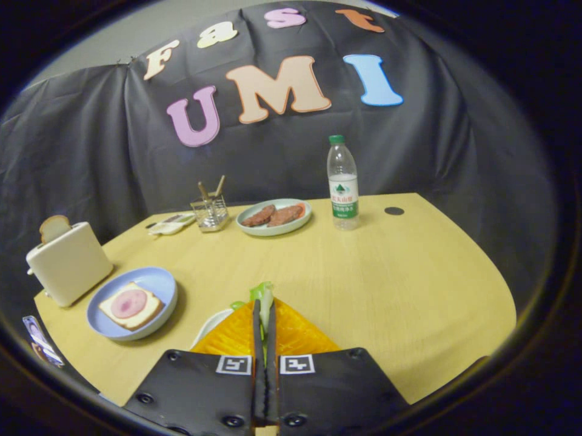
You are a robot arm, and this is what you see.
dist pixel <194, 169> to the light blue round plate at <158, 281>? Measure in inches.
About 27.8 inches.
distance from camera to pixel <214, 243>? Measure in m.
Estimated at 0.462 metres.
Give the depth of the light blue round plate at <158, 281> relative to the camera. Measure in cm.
Roughly 29.2 centimetres from the viewpoint.
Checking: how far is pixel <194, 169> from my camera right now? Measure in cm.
I'd estimate 83.3 centimetres.
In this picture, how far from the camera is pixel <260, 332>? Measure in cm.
9.4 centimetres.
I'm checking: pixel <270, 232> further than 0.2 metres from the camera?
yes
